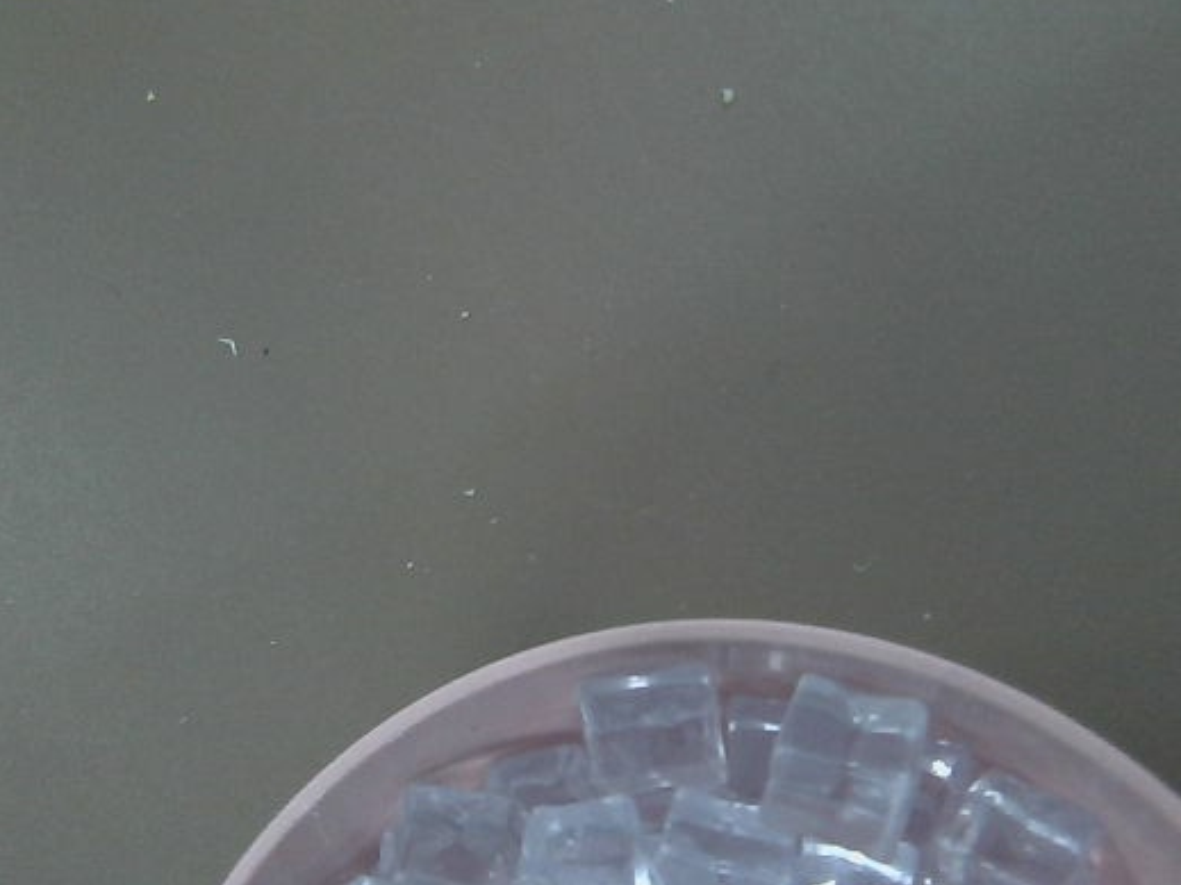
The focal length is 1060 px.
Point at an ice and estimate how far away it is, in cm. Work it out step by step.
Pixel: (651, 726)
Opposite edges: (585, 741), (718, 723)
Size in the image = sqrt((718 - 585)^2 + (741 - 723)^2) = 134 px
Actual size: about 2.4 cm
Depth = focal length * actual size / size in the image = 1060 * 2.4 / 134 = 19.0 cm
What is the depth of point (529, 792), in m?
0.20
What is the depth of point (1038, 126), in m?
0.27
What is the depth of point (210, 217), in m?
0.31
